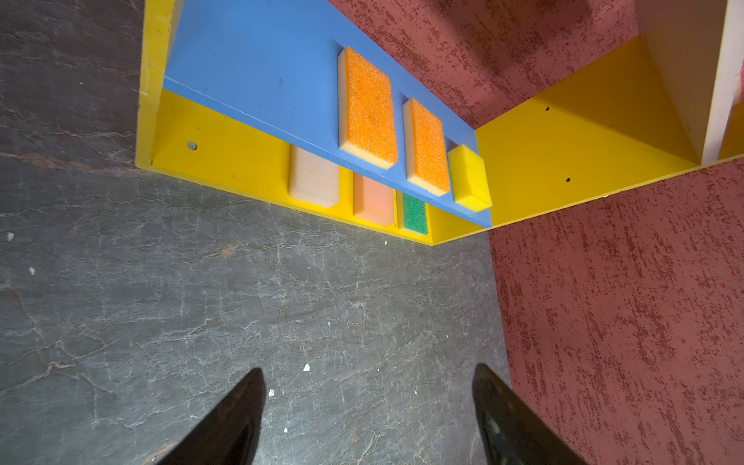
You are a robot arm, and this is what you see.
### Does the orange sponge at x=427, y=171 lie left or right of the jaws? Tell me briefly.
Right!

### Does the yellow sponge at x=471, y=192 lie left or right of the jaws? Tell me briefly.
Right!

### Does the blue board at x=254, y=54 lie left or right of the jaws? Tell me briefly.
Left!

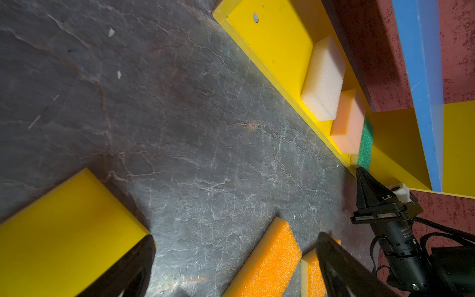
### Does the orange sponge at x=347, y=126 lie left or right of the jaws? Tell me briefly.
Right!

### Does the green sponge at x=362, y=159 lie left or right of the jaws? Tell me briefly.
Right!

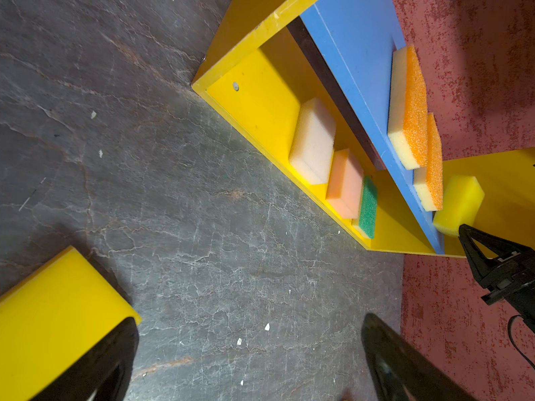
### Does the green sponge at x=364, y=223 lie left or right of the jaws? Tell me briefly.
Right!

